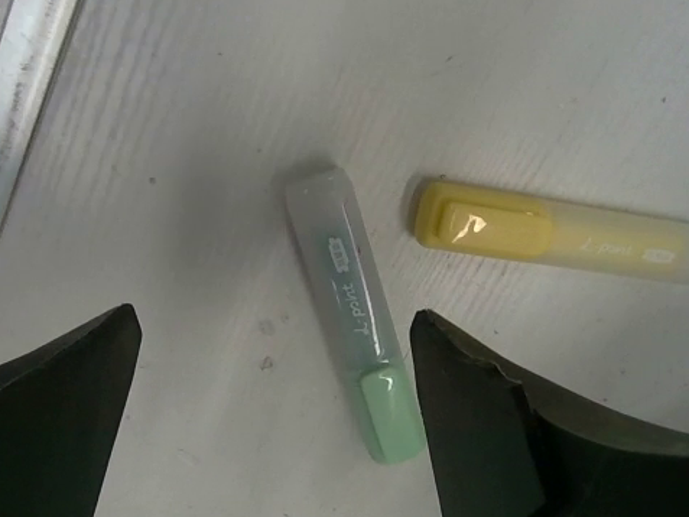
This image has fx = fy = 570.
Sweeping your gaze from the left side of the picture, which of the green highlighter at 322,207 or the yellow highlighter at 464,218 would you notice later? Format: JSON Answer: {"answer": "the yellow highlighter"}
Would a hand coming straight in from the left edge of the frame pass the green highlighter at 322,207's horizontal position before reaching the yellow highlighter at 464,218's? Format: JSON Answer: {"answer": "yes"}
